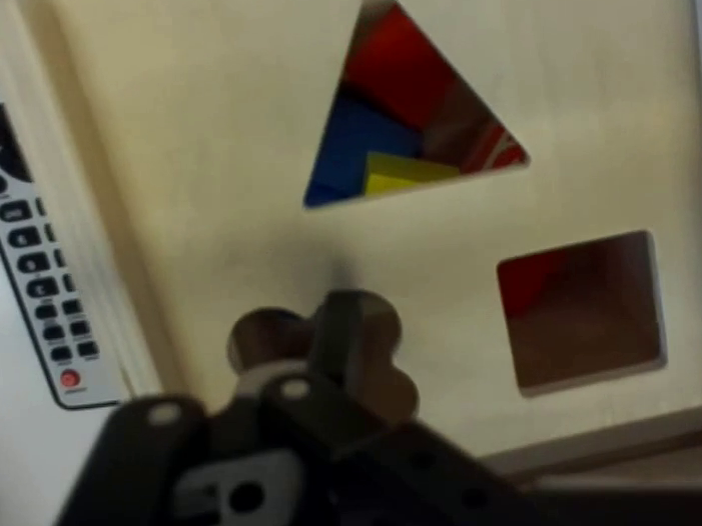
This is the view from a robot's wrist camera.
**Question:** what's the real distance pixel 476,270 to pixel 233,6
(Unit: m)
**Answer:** 0.072 meters.

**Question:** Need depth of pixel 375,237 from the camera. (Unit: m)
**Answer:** 0.155 meters.

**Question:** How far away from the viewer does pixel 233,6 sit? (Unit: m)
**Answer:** 0.140 meters.

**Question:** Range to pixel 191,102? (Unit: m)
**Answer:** 0.146 meters.

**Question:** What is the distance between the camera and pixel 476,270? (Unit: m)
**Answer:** 0.157 meters.

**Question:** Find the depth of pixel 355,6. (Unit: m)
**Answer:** 0.139 meters.

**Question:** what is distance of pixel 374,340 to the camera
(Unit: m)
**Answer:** 0.158 meters.

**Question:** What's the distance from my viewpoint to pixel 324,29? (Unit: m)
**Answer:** 0.141 meters.

